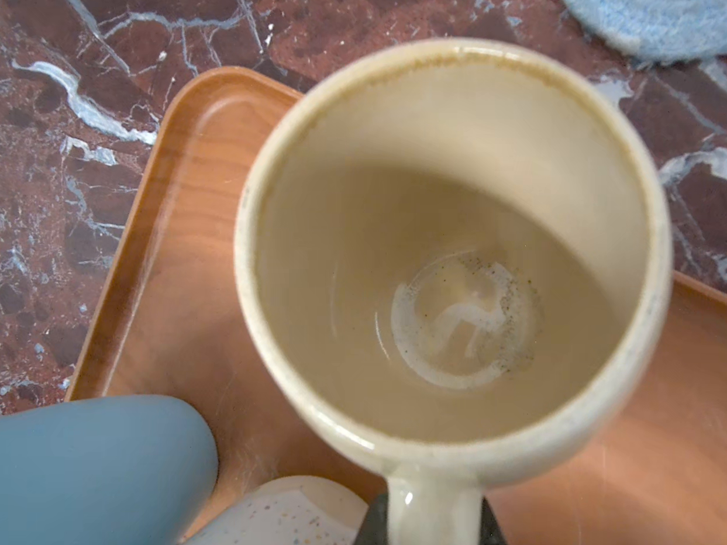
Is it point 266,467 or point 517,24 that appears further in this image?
point 266,467

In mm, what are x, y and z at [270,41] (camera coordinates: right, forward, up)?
(-42, 200, 102)

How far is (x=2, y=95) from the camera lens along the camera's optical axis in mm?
258

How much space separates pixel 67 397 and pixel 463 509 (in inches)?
8.91

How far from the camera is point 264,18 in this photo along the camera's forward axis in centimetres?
20.2

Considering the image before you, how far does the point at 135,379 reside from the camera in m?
0.22

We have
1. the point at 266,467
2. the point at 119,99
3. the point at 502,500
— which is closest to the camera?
the point at 502,500

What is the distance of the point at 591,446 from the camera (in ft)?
0.48

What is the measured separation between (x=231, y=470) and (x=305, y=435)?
4.3 centimetres

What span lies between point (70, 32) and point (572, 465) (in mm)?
320

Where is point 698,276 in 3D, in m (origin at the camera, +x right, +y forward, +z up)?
(0.131, 0.136, -0.001)

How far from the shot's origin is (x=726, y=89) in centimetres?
13.4

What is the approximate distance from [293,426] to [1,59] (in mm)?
253

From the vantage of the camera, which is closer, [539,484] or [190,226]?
[539,484]

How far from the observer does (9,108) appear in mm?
256

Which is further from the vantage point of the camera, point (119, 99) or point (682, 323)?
point (119, 99)

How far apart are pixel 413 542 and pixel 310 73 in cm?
18.4

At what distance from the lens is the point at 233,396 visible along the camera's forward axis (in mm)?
204

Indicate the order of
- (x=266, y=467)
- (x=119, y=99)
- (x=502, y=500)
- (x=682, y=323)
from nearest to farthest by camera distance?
(x=682, y=323), (x=502, y=500), (x=266, y=467), (x=119, y=99)

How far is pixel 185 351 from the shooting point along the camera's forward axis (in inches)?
8.39

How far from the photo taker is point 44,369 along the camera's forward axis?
0.25m

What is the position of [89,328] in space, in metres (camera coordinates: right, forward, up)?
(-0.132, 0.218, -0.026)

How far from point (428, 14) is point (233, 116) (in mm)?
101
